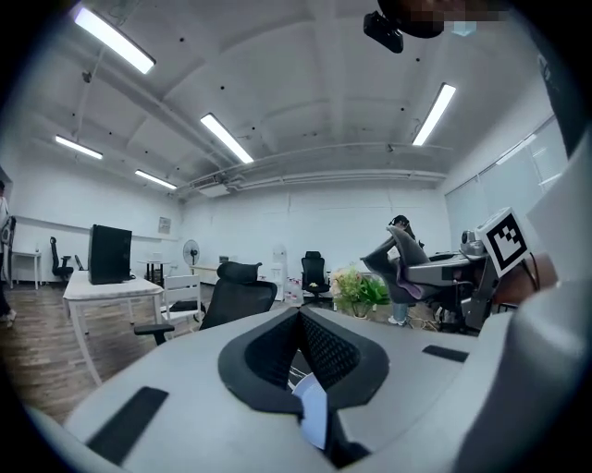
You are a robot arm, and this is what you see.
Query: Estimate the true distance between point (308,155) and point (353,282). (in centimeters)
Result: 341.2 cm
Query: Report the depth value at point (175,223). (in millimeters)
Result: 4142 mm
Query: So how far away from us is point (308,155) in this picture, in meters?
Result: 3.088 m
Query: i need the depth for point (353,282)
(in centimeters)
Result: 46.9 cm
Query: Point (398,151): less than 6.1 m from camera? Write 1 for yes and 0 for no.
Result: 1
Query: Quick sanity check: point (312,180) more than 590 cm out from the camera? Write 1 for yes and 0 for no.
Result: 0
